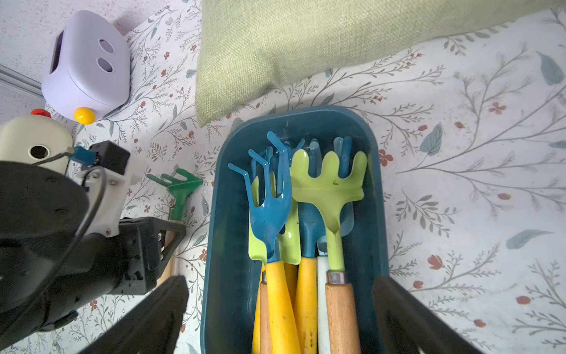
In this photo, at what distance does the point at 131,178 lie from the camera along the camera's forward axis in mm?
217

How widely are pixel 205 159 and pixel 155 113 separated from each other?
0.172 metres

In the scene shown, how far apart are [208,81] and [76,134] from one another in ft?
1.661

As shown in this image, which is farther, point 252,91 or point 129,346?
point 252,91

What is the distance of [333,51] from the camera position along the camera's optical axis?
192 millimetres

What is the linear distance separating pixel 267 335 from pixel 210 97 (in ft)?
0.775

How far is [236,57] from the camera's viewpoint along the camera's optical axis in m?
0.203

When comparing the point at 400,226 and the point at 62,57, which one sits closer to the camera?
the point at 400,226

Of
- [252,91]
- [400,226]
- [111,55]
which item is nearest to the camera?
[400,226]

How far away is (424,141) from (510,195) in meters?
0.080

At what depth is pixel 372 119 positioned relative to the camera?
9.35 inches

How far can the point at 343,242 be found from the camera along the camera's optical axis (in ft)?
0.702

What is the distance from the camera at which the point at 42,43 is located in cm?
52.0

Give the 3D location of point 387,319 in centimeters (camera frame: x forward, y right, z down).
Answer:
(8.5, 4.3, 5.5)

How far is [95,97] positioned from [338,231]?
484 millimetres

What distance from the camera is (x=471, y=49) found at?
0.707 ft

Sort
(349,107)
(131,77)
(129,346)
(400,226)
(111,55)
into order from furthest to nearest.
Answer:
(131,77) → (111,55) → (349,107) → (400,226) → (129,346)

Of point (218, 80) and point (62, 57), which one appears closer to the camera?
point (218, 80)

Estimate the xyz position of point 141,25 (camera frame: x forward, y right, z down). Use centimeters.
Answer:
(48.1, -34.5, -34.6)

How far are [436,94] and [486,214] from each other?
120 millimetres

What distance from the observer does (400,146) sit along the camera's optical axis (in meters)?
0.221

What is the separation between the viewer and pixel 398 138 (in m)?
0.224

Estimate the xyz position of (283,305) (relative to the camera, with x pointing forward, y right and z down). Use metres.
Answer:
(0.173, 0.001, 0.102)
